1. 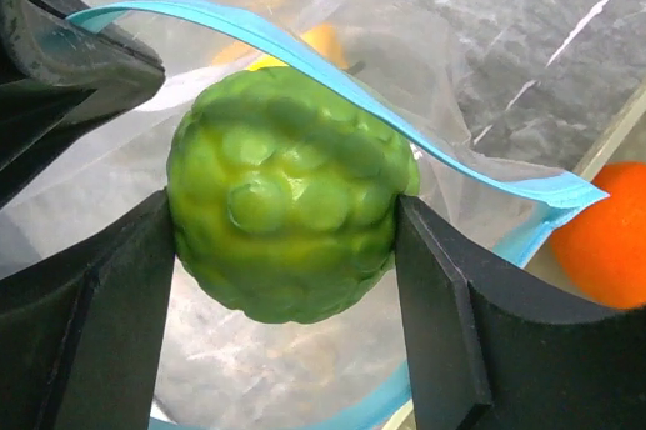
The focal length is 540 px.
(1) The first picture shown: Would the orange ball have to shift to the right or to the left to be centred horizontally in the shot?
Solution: left
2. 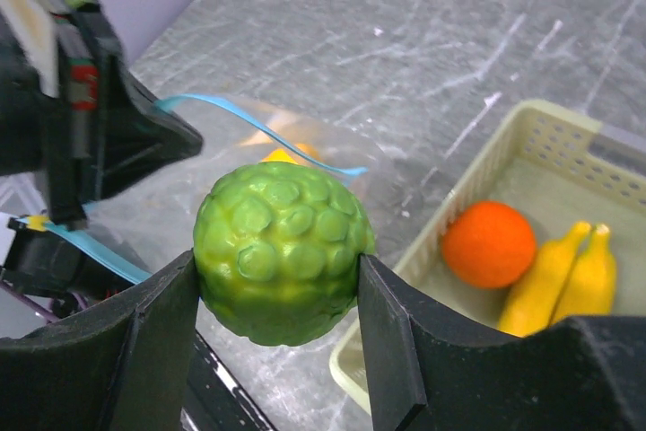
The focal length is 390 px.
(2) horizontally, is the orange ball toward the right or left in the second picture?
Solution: right
